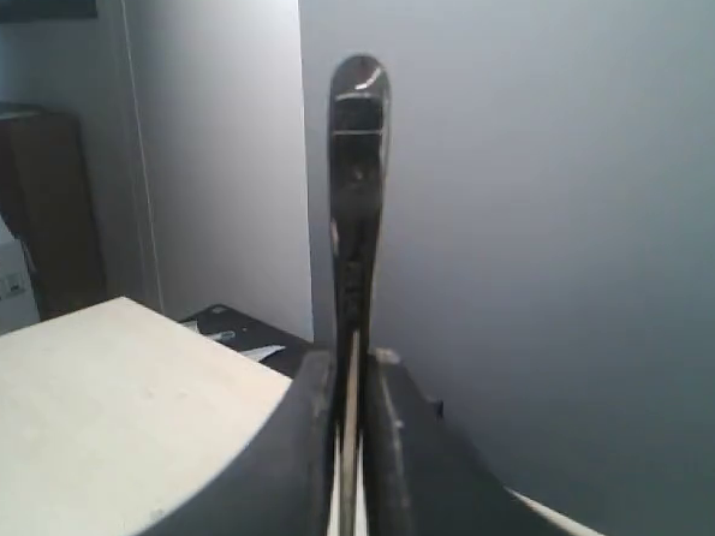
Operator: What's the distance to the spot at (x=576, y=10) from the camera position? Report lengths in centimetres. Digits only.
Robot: 55.3
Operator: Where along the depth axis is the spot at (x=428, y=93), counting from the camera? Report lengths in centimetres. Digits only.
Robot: 68.5
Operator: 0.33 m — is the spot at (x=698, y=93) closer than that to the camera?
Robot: Nope
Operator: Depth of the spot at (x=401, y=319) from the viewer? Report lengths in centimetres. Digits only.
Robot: 83.7
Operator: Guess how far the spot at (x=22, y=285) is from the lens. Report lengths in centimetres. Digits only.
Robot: 146.4
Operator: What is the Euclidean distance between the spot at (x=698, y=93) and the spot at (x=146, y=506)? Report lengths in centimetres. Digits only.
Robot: 57.6
